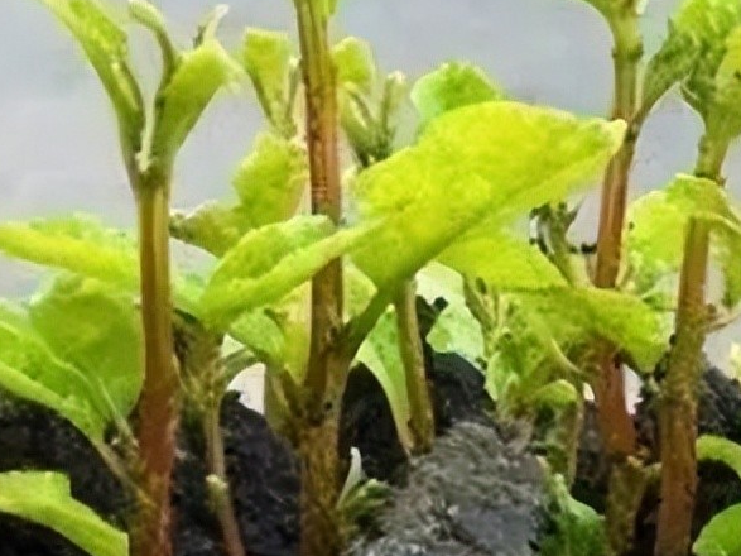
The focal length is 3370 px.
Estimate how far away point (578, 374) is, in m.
0.613
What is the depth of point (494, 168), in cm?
55.1
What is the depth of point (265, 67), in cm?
61.2
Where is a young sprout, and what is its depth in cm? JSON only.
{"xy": [115, 338], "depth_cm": 57.4}
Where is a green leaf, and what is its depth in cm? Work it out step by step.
Location: (474, 180)
Opposite edges: (357, 247), (619, 124)
Size in pixels = √((619 − 357)² + (247 − 124)²) = 289 px
Actual size ≈ 4.7 cm
Distance = focal length × actual size / size in pixels = 3370 × 4.7 / 289 = 54.8 cm
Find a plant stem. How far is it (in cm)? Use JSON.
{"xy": [322, 310], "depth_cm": 57.4}
